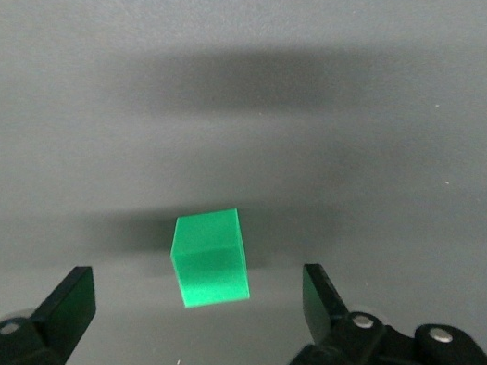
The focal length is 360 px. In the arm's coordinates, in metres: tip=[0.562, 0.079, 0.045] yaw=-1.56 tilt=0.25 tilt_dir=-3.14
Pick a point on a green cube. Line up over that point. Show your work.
Green cube: at (211, 258)
Spot straight below the gripper: (201, 268)
Gap right in the image: about 0.005 m
Gap up in the image: about 0.006 m
Image right, in the arm's axes = (cos(yaw), sin(yaw)) = (cos(-1.56), sin(-1.56)) = (0.011, -1.000)
Image up, in the arm's axes = (-sin(yaw), cos(yaw)) = (1.000, 0.011)
Move = gap right * image right + gap up * image up = 0.005 * (0.011, -1.000) + 0.006 * (1.000, 0.011) = (0.006, -0.005) m
Target = tip + move = (0.562, 0.079) + (0.006, -0.005) = (0.568, 0.074) m
Length of the move = sqrt(0.006^2 + (-0.005)^2) = 0.008 m
Already lined up (within 0.02 m)? 0.008 < 0.02, so yes
